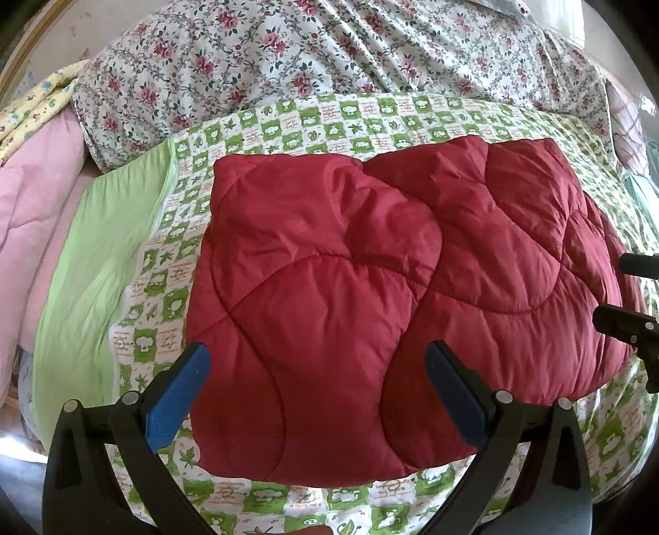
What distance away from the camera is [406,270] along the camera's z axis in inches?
6.55

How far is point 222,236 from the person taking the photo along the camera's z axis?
208 millimetres

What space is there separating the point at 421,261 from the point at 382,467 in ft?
0.461

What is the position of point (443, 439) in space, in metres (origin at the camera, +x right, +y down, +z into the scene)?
(0.075, 0.102, 0.113)

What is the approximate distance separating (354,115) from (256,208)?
371 millimetres

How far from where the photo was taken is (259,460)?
0.131 metres

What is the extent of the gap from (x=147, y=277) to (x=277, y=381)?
0.290 m

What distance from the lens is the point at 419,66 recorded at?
0.386 m

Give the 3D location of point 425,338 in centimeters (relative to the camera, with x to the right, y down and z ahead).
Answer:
(6.6, 4.2, 14.2)

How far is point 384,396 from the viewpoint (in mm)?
134

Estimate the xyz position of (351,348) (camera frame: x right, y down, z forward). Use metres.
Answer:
(0.021, 0.048, 0.146)

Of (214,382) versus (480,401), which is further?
(214,382)

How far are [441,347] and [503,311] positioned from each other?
79 millimetres

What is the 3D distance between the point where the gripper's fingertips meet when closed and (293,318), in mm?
34

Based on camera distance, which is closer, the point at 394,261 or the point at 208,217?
the point at 394,261

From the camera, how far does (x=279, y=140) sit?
44.4 centimetres

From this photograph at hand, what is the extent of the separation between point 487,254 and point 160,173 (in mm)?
604

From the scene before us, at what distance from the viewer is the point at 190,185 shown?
0.438m

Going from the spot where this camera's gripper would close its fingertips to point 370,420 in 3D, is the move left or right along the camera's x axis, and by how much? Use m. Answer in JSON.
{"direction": "right", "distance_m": 0.031}

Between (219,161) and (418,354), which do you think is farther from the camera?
(219,161)

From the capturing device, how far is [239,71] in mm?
369

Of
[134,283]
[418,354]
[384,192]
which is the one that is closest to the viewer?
[418,354]

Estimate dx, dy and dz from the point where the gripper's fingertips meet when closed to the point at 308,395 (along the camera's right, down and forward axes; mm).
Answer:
(-5, 41, 9)

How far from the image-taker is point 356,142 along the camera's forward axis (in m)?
0.418

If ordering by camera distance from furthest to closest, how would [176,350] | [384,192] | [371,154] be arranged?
[371,154] → [176,350] → [384,192]

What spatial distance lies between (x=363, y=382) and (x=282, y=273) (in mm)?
92

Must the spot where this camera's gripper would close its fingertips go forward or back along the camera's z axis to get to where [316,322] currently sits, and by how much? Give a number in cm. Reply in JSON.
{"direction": "forward", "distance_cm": 2.7}
